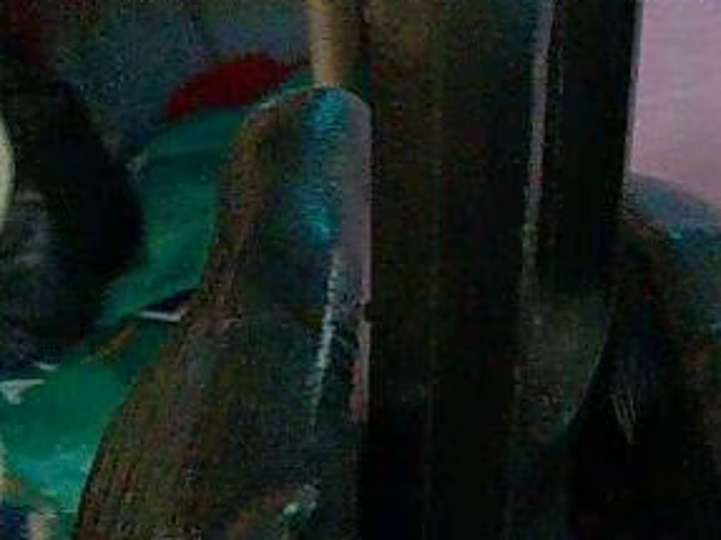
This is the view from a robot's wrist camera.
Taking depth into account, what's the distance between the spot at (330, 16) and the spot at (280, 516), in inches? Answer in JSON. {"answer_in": 19.2}
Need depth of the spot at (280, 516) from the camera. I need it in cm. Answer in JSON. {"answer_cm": 5.8}
